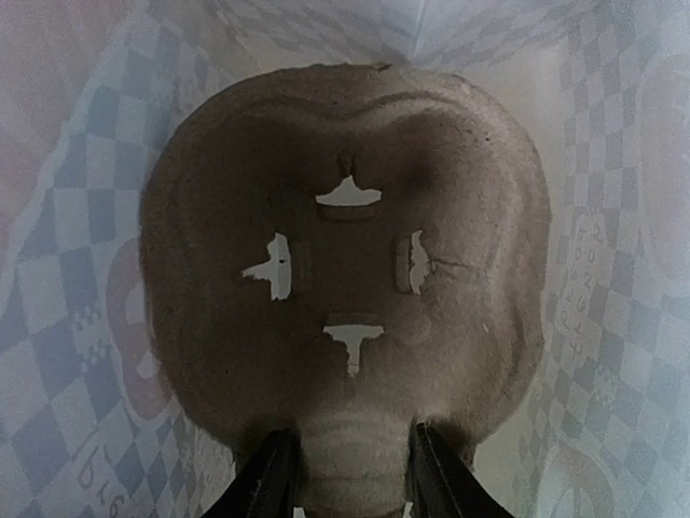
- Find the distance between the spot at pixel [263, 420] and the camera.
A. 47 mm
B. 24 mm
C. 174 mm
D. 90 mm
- D.
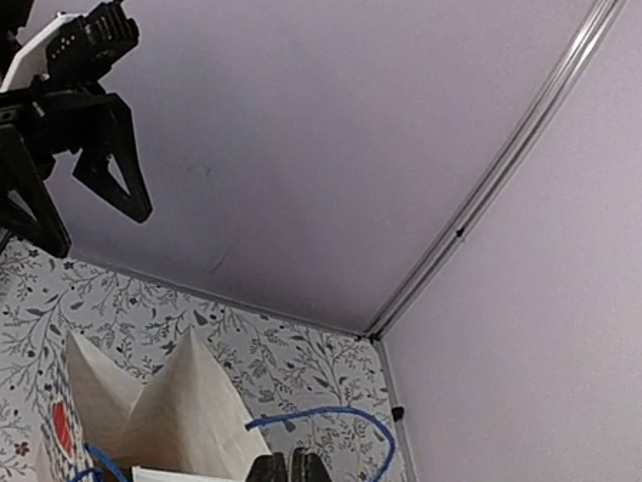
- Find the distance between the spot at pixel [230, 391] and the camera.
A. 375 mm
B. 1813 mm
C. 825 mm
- A.
